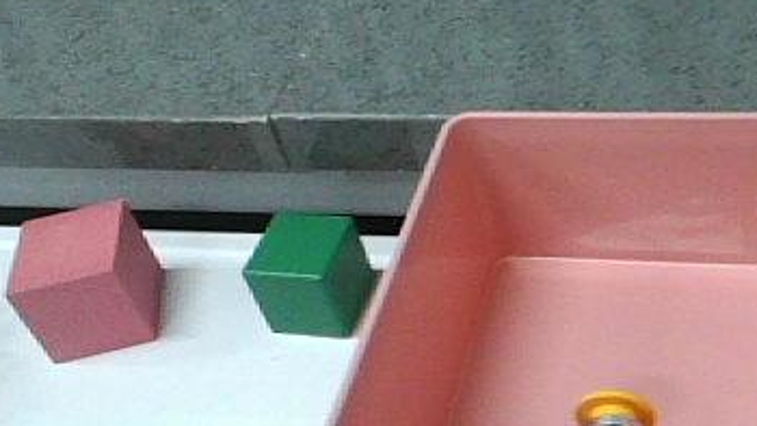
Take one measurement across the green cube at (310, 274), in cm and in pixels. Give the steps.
Actual size ≈ 6.7 cm
Edge pixels: (305, 334), (315, 216)
Size in pixels = sqrt((315 - 305)^2 + (334 - 216)^2) = 118 px
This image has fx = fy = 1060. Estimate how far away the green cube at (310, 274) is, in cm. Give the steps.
Distance from the camera = focal length * actual size / size in pixels = 1060 * 6.7 / 118 = 60.2 cm
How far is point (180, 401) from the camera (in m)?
0.584
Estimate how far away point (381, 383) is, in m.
0.462
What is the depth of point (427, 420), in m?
0.508
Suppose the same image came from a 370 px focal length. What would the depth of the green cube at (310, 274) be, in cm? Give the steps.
Distance from the camera = focal length * actual size / size in pixels = 370 * 6.7 / 118 = 21.0 cm
